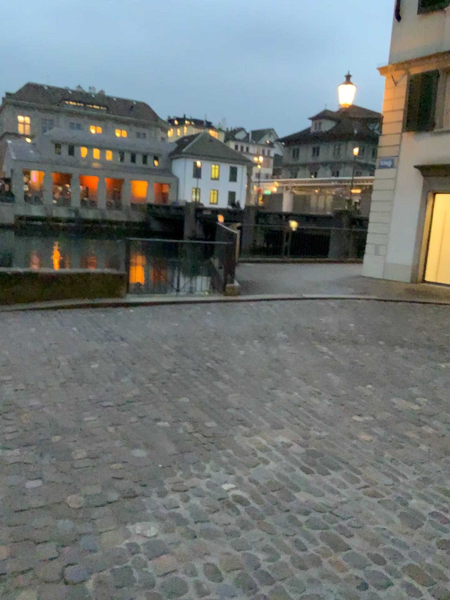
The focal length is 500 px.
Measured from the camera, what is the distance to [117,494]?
2.42 metres

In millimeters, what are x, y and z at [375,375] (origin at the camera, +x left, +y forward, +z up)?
(-1451, 4809, -784)

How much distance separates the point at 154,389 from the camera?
13.2 ft

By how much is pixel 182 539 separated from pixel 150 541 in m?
0.14

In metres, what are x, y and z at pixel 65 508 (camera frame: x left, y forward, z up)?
(0.72, 2.28, -0.98)

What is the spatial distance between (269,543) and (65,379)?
8.51 ft

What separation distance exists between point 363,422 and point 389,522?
4.13 ft

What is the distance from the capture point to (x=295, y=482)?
8.55ft

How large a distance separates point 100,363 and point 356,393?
2.33 metres

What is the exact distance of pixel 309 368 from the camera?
16.2 feet

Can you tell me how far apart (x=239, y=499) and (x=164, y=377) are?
6.64ft

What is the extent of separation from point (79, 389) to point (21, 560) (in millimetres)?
2080

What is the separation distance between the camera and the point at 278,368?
488cm

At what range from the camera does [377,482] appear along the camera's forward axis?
2.65m

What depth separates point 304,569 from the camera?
76.7 inches

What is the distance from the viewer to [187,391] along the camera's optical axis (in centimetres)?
402

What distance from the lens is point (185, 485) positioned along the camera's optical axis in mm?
2541

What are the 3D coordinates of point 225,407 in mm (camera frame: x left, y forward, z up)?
(-7, 3703, -847)
